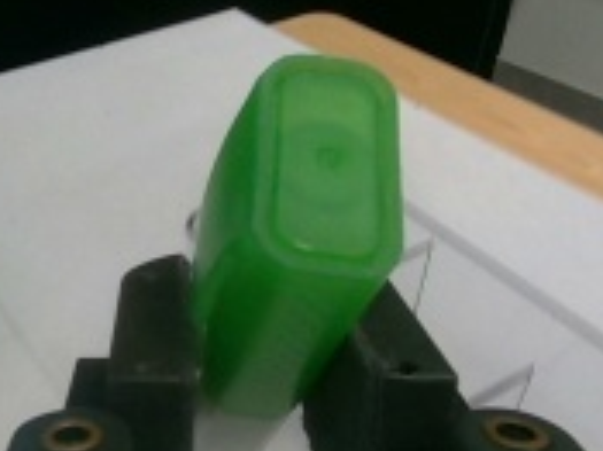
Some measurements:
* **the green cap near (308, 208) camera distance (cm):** 7
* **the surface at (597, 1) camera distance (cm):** 185
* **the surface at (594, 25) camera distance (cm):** 187
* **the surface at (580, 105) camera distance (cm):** 194
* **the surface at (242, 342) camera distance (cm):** 8
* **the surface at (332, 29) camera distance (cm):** 65
